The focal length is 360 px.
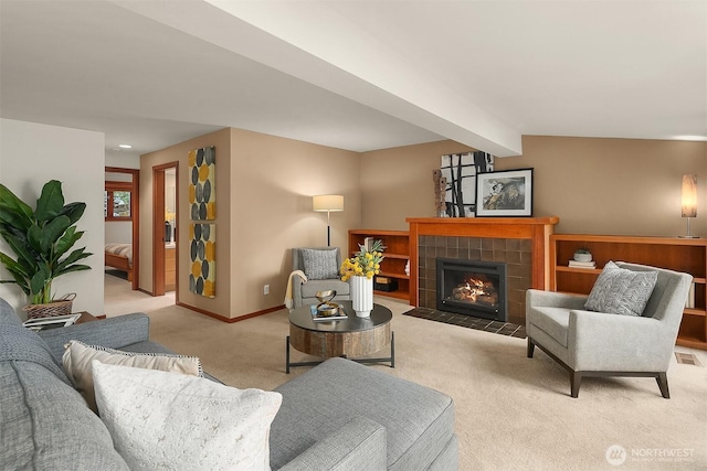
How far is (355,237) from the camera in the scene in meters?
6.10

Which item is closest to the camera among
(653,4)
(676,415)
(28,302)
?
(653,4)

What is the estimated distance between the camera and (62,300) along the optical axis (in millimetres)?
3600

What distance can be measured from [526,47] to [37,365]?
261 cm

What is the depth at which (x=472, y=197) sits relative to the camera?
4926 mm

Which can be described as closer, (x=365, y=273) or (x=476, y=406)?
(x=476, y=406)

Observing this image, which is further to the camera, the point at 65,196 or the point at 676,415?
the point at 65,196

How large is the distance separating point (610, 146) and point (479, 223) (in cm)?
160

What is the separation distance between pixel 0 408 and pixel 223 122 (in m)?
3.72

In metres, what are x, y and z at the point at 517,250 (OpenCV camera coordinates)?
(1.93, 0.18, 4.23)

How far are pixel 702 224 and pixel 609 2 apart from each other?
10.6 ft

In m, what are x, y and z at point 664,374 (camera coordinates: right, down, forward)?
(2.14, 0.96, 2.48)

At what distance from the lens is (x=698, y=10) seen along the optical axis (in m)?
1.53

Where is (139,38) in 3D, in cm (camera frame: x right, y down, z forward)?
(-125, -115, 210)

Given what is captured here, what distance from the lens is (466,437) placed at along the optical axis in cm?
206

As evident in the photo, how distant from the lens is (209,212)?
4.57 meters

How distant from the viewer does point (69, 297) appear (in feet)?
13.0

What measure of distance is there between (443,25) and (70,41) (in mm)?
2172

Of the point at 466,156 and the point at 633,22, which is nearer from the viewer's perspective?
the point at 633,22

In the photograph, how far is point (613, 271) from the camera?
2.94 m

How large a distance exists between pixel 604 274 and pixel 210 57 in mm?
3431

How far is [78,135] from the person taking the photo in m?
4.15

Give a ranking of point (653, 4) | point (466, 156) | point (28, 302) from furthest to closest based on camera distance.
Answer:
point (466, 156) → point (28, 302) → point (653, 4)
